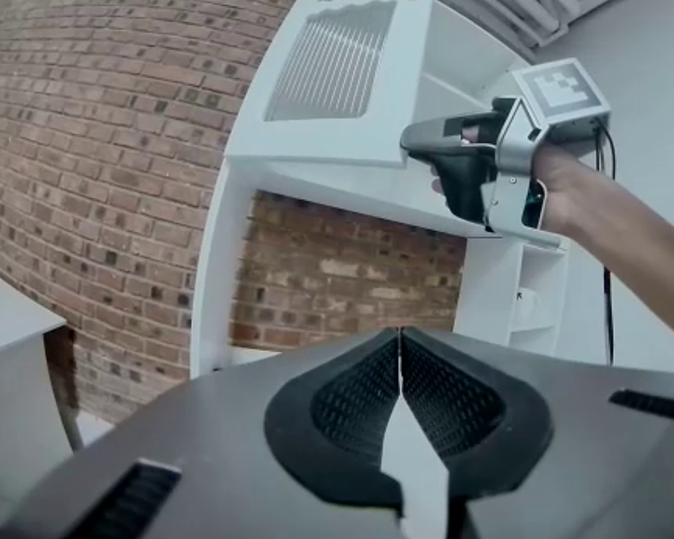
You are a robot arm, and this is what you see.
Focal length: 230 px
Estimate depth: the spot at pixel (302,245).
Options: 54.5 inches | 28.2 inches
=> 28.2 inches
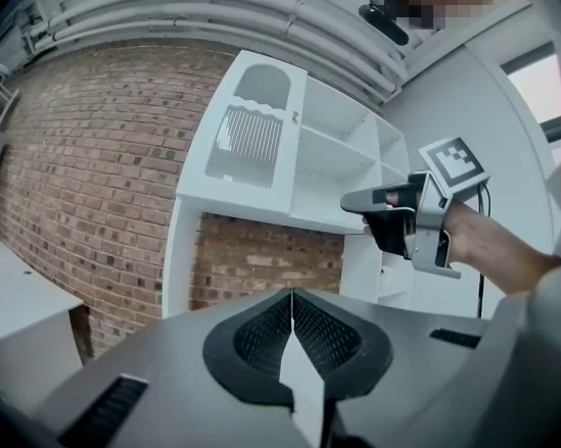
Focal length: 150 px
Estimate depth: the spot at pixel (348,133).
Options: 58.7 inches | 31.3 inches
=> 31.3 inches
